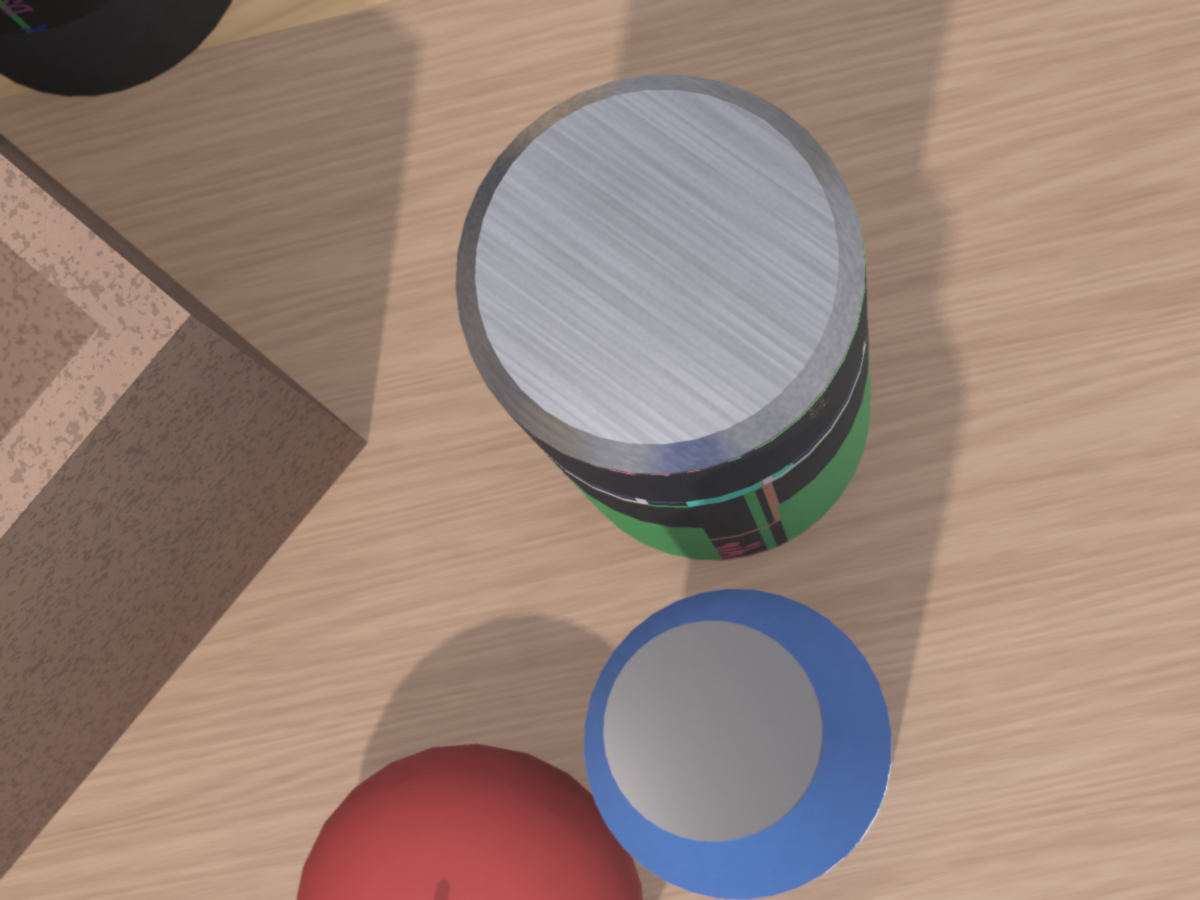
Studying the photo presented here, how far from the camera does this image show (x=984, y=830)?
42.8 cm

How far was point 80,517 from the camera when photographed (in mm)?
360

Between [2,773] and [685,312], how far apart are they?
0.177 meters

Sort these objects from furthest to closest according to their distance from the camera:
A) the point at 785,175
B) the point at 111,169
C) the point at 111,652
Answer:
1. the point at 111,169
2. the point at 111,652
3. the point at 785,175

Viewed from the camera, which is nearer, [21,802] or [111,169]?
[21,802]

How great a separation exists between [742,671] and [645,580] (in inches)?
6.28

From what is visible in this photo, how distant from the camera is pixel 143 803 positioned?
45.2cm

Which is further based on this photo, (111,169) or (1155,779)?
(111,169)

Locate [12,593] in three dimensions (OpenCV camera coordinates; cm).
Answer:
(-10.1, 2.5, 35.8)

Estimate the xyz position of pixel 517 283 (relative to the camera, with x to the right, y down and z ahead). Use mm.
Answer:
(-13, -27, 334)

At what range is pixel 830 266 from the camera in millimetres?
327

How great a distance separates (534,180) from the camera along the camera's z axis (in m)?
0.336

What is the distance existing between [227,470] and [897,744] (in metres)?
0.148

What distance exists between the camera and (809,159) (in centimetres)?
33.1

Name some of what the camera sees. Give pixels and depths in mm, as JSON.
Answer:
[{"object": "bottle", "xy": [738, 744], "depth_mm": 285}]

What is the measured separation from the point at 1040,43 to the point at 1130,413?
8.4cm

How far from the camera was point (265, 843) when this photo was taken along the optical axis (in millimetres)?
447

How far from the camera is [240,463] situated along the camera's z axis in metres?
0.405
